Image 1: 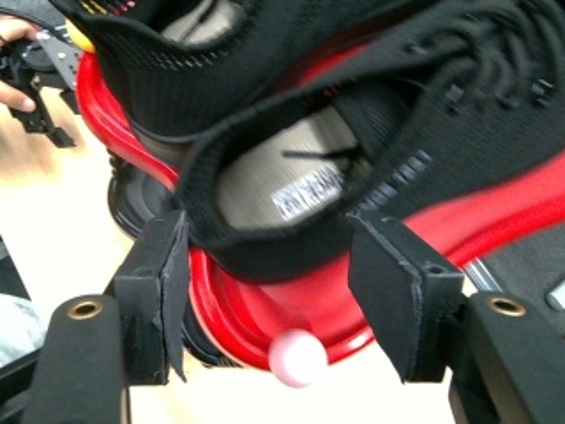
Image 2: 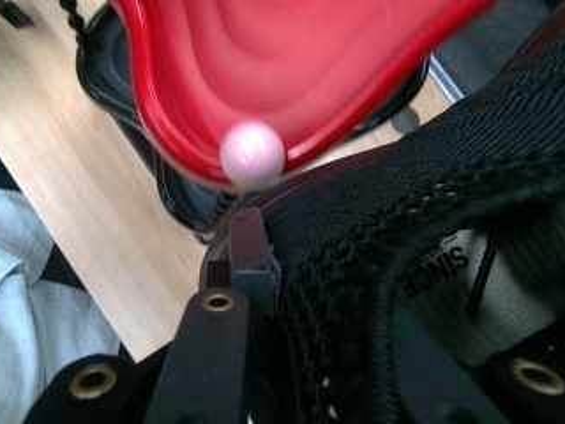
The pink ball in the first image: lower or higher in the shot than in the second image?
lower
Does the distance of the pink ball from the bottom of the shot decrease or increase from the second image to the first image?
decrease
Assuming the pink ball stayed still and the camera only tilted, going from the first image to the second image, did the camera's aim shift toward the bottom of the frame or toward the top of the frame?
toward the bottom of the frame
